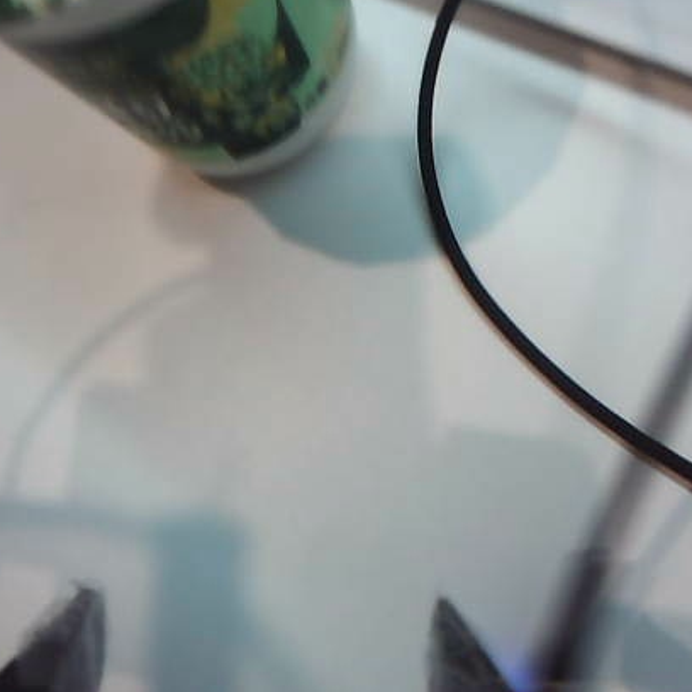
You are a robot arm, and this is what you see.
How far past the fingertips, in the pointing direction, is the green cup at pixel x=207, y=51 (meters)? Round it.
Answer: 0.08 m
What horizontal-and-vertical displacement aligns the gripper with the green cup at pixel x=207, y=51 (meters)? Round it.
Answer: Left 0.02 m and up 0.05 m
